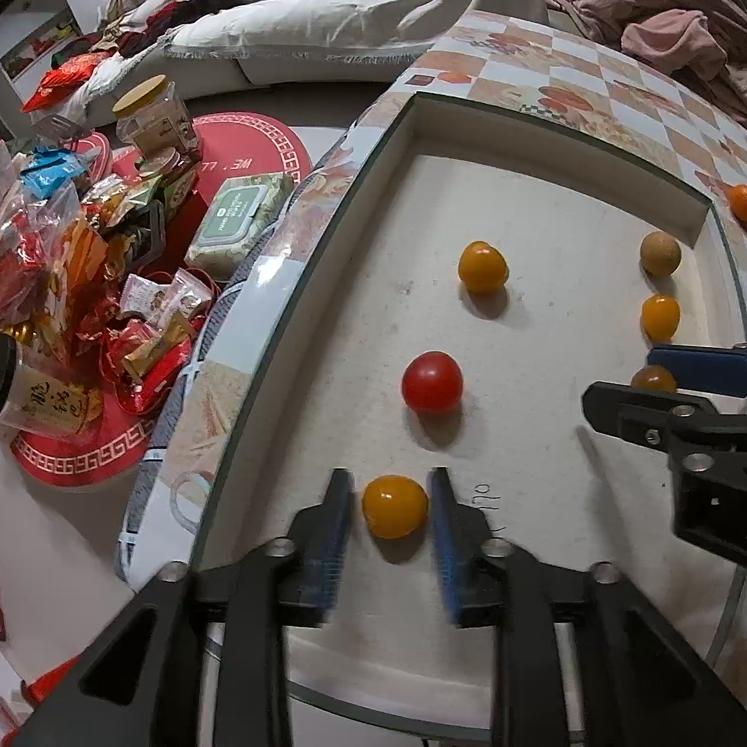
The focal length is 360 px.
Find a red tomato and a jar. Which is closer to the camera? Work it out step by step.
Red tomato: pixel (432, 383), depth ≈ 12.1 cm
Jar: pixel (152, 118), depth ≈ 36.5 cm
Comparison: 12.1 < 36.5
Answer: red tomato
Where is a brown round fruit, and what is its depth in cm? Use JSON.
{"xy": [659, 253], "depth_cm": 14.1}
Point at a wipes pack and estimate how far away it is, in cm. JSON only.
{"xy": [237, 218], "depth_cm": 35.4}
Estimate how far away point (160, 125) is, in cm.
38.4
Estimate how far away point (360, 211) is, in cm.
15.5
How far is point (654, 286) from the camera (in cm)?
15.6
